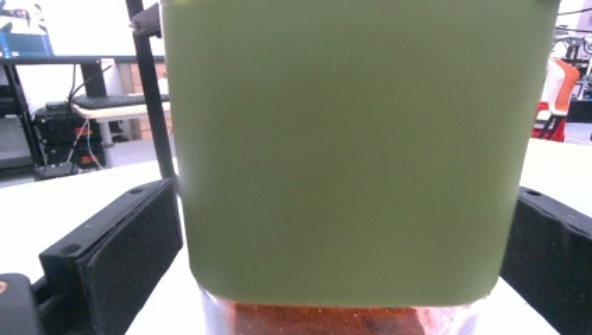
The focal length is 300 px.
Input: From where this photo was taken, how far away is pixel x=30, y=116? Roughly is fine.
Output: It's 221 cm away.
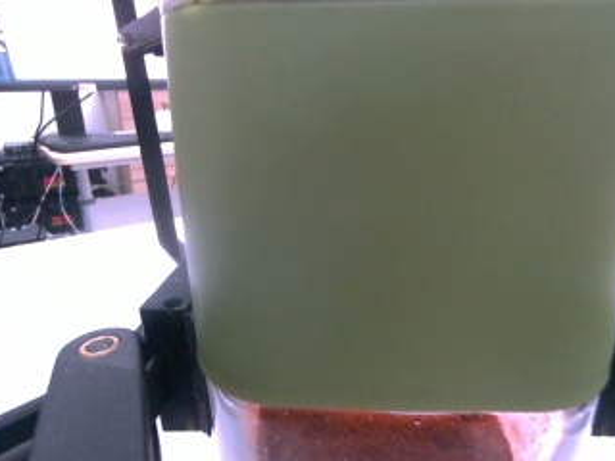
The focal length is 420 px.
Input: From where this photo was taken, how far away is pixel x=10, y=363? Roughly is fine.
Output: It's 19 cm away.
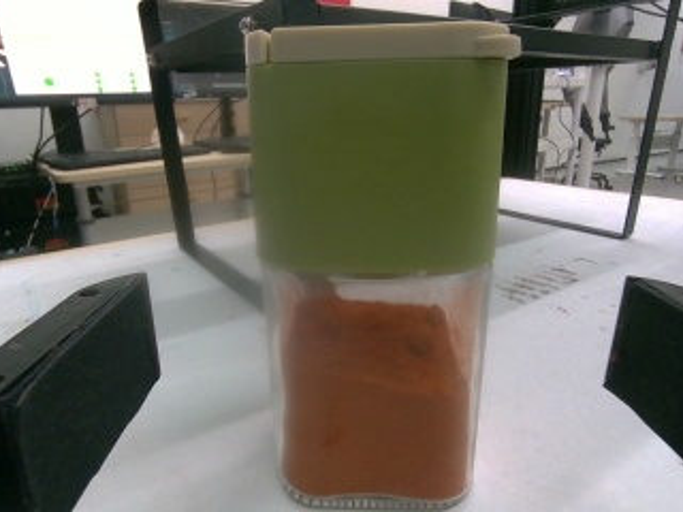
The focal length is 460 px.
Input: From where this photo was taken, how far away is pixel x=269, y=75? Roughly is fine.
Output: It's 10 cm away.
